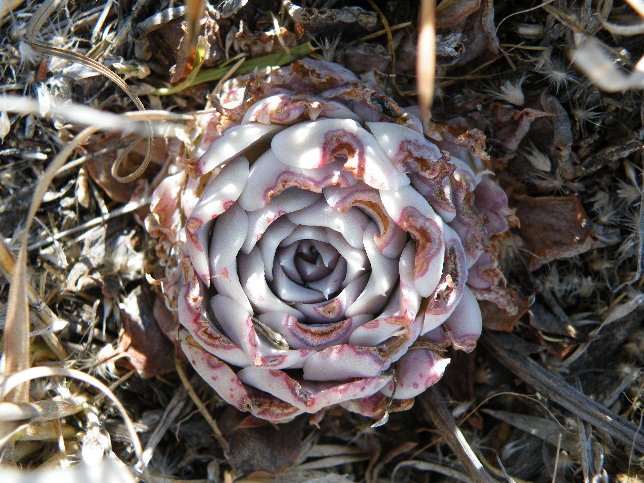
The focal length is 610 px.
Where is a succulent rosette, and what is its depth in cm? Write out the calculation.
Location: (331, 250)
Edges: (308, 410), (351, 73)
Apparent size = √((351 − 308)² + (410 − 73)²) = 340 px
Physical size ≈ 7.2 cm
Distance from the camera = focal length × physical size ÷ apparent size = 610 × 7.2 ÷ 340 = 12.9 cm
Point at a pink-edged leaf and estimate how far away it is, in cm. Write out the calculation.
Location: (309, 389)
Edges: (239, 378), (377, 390)
Apparent size = √((377 − 239)² + (390 − 378)²) = 139 px
Physical size ≈ 2.9 cm
Distance from the camera = focal length × physical size ÷ apparent size = 610 × 2.9 ÷ 139 = 12.7 cm
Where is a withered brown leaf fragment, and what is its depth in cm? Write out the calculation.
Location: (144, 337)
Edges: (131, 291), (156, 375)
Apparent size = √((156 − 131)² + (375 − 291)²) = 88 px
Physical size ≈ 2.2 cm
Distance from the camera = focal length × physical size ÷ apparent size = 610 × 2.2 ÷ 88 = 15.2 cm
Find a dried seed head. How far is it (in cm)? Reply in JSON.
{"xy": [510, 92], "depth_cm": 14.5}
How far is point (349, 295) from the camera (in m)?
0.133
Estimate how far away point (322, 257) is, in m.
0.138
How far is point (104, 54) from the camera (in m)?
0.149
